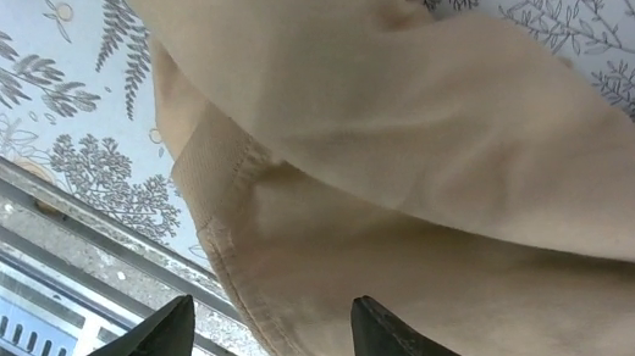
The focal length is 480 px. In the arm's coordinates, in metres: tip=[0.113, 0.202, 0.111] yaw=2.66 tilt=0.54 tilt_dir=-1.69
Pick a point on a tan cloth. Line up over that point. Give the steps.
Tan cloth: at (391, 154)
Going straight down, the gripper lands at: (286, 275)
Offset right in the picture ≈ 0.032 m
Offset up in the picture ≈ 0.044 m
Picture right, in the arm's axes = (cos(yaw), sin(yaw)) = (cos(2.66), sin(2.66)) = (-0.886, 0.463)
Picture up, in the arm's axes = (-sin(yaw), cos(yaw)) = (-0.463, -0.886)
Move = offset right × picture right + offset up × picture up = 0.032 × (-0.886, 0.463) + 0.044 × (-0.463, -0.886) = (-0.049, -0.024) m
New position = tip + move = (0.113, 0.202) + (-0.049, -0.024) = (0.064, 0.178) m
Length of the move = √((-0.049)² + (-0.024)²) = 0.055 m
Lined up to begin with (within 0.02 m)? 0.055 ≥ 0.02, so no
